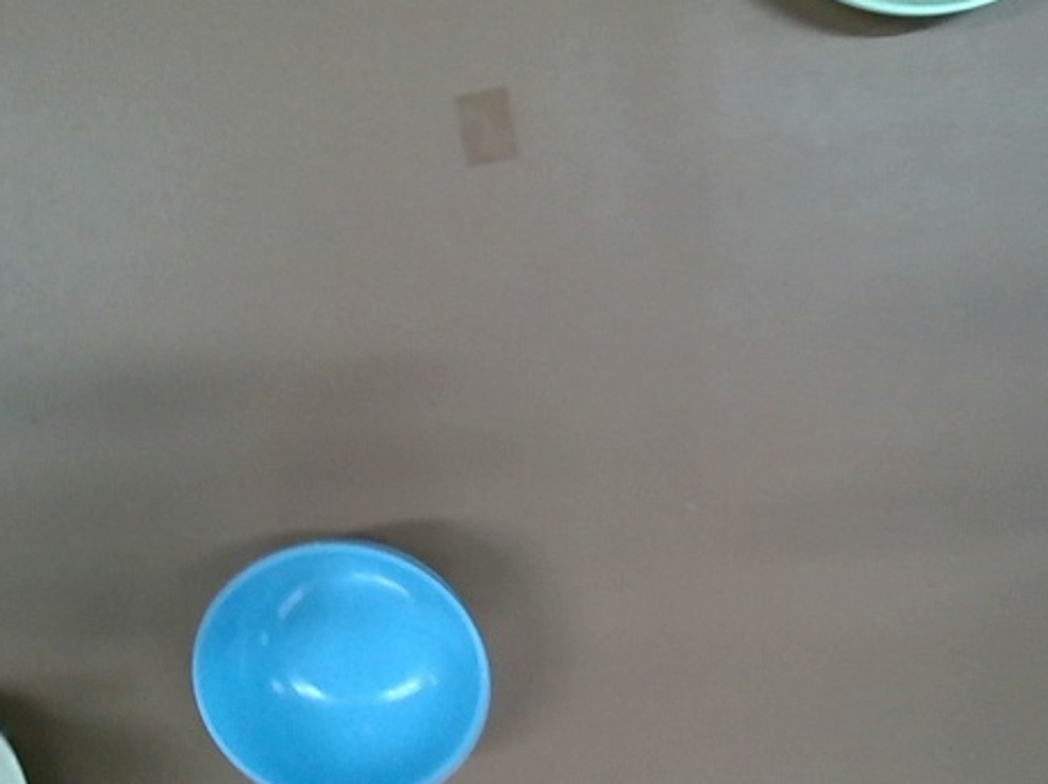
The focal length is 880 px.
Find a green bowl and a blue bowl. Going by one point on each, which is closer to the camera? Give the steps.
Green bowl: pixel (892, 1), depth ≈ 35.4 cm
Blue bowl: pixel (342, 671), depth ≈ 44.9 cm
Compare the depths: 35.4 < 44.9
Answer: green bowl
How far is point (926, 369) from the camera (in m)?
0.423
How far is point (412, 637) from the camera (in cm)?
44.2
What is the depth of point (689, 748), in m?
0.482
